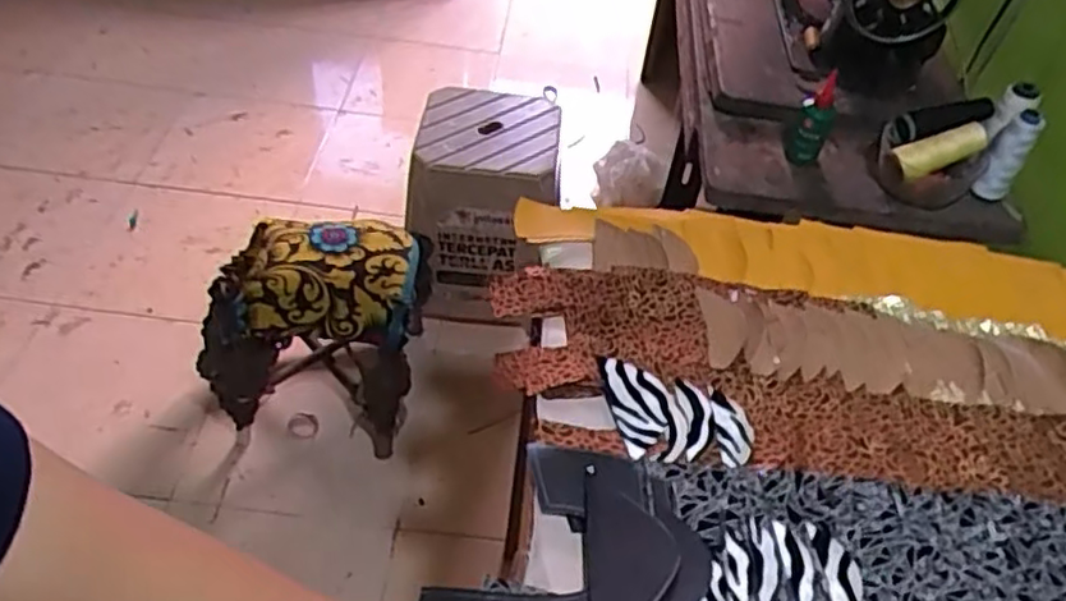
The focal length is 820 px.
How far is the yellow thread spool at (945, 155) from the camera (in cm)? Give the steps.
Edge pixels: (899, 165), (988, 136)
Actual size ~ 11.1 cm
Size in pixels = sqrt((988 - 899)**2 + (165 - 136)**2) = 94 px
Depth = focal length * actual size / size in pixels = 820 * 11.1 / 94 = 96.8 cm
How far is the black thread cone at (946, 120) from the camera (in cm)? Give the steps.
Edge pixels: (888, 132), (994, 103)
Actual size ~ 13.2 cm
Size in pixels = sqrt((994 - 888)**2 + (132 - 103)**2) = 110 px
Depth = focal length * actual size / size in pixels = 820 * 13.2 / 110 = 98.4 cm
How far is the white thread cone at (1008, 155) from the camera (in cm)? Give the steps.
Edge pixels: (1033, 109), (982, 200)
Actual size ~ 12.3 cm
Size in pixels = sqrt((1033 - 982)**2 + (200 - 109)**2) = 104 px
Depth = focal length * actual size / size in pixels = 820 * 12.3 / 104 = 97.0 cm
